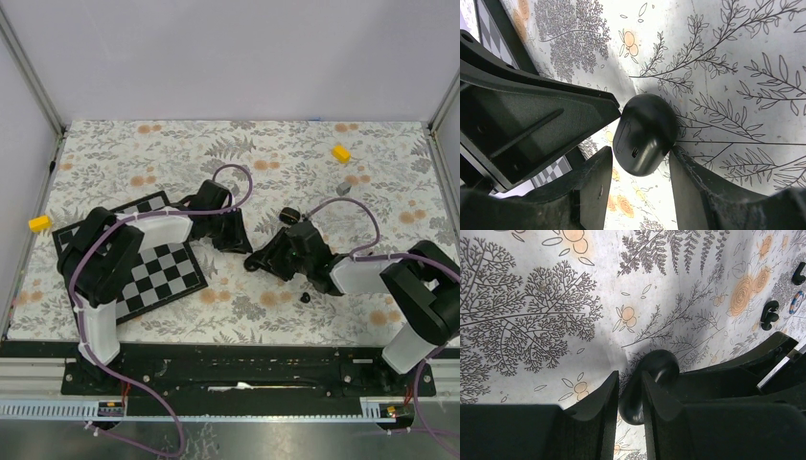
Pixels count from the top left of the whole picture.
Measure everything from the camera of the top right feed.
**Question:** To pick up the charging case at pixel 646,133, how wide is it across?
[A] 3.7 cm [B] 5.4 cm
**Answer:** [A]

